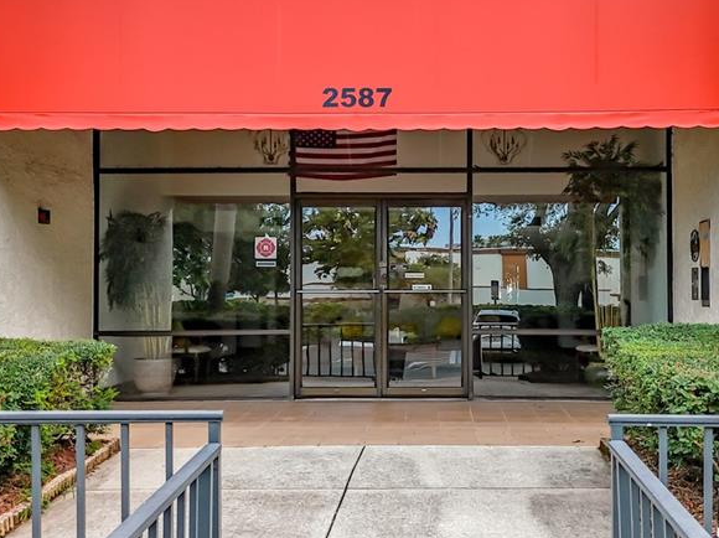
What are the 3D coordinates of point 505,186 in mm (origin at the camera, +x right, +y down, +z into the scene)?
(1855, -1049, 9288)

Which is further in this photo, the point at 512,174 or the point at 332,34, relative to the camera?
the point at 512,174

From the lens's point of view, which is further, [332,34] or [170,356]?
[170,356]

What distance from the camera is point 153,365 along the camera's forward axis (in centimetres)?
981

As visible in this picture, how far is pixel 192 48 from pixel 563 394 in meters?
5.89

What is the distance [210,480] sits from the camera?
3452 millimetres

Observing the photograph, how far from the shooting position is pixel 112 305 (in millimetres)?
9921

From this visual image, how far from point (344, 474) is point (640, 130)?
5740 millimetres

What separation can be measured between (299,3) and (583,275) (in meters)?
4.80

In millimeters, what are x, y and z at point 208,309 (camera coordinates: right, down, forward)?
(-1879, 500, 9762)

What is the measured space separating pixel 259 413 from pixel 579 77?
199 inches

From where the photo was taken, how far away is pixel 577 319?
30.3 ft

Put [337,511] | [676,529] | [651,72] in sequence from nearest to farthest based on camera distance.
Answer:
[676,529] < [337,511] < [651,72]

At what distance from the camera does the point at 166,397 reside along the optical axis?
9.75 meters

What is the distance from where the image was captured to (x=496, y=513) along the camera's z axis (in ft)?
16.6

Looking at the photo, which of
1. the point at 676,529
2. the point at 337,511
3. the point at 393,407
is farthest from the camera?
the point at 393,407

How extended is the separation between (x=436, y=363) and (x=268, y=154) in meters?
3.42

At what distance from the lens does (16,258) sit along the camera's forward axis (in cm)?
830

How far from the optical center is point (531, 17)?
6.69 m

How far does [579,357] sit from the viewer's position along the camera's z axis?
366 inches

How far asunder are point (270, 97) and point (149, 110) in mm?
1119

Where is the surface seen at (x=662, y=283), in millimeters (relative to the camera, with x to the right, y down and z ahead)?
(3774, 179, 8946)

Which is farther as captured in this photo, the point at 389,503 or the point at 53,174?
the point at 53,174
